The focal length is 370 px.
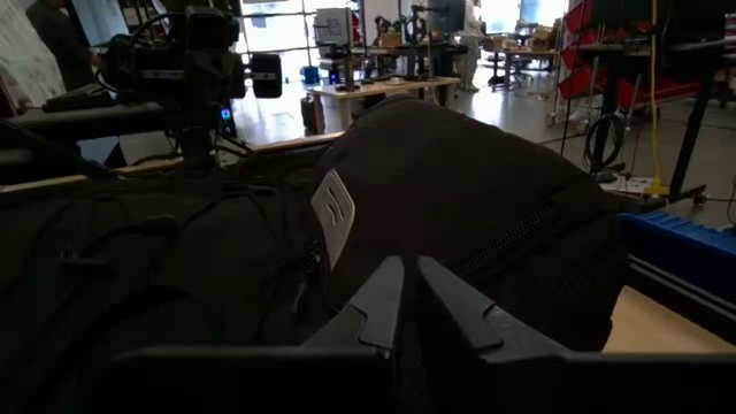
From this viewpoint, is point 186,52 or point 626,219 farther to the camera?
point 626,219

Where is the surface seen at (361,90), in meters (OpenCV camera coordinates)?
(-0.064, -1.011, 3.193)

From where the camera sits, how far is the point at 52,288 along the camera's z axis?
1.207ft

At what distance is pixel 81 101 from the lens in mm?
1013

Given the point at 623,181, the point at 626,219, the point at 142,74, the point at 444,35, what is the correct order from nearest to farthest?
1. the point at 142,74
2. the point at 626,219
3. the point at 623,181
4. the point at 444,35

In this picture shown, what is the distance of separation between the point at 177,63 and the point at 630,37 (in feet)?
8.56

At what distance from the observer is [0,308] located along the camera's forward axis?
344 millimetres

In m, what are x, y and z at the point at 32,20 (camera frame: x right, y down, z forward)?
(-2.223, -1.245, 2.450)

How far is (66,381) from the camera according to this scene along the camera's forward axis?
0.28 meters

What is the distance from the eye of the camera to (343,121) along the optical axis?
10.688 ft

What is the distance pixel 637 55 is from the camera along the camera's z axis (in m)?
2.10

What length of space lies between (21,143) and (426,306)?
2.461 ft

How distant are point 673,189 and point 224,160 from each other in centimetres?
276.3

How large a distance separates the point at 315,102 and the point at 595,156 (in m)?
2.33

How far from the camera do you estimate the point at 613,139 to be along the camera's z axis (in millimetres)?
2774

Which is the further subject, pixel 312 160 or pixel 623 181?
pixel 623 181

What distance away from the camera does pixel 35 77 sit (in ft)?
7.61
